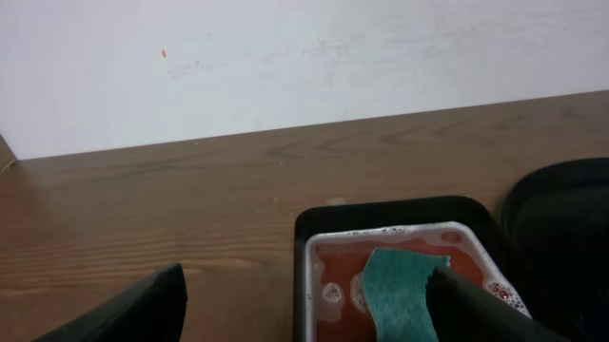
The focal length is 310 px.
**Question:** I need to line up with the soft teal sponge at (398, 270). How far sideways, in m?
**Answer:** right 0.076 m

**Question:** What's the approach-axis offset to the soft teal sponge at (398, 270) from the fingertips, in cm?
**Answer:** 12.2 cm

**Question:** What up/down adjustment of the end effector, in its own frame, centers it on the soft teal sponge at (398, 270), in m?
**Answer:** down 0.113 m

